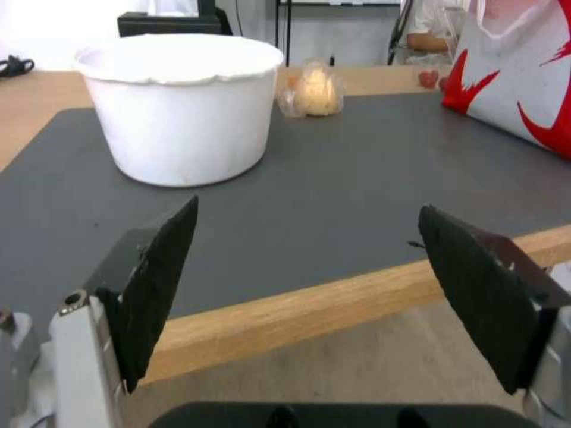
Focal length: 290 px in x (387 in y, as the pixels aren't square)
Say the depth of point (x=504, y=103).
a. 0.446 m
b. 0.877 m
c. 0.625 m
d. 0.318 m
a
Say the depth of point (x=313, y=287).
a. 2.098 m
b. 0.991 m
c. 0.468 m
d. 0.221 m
d
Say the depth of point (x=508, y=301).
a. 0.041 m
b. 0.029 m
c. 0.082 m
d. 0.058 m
c
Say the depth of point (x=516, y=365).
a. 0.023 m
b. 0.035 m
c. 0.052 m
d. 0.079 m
d
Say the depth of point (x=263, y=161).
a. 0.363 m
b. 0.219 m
a
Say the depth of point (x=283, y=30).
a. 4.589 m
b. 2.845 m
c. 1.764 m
b
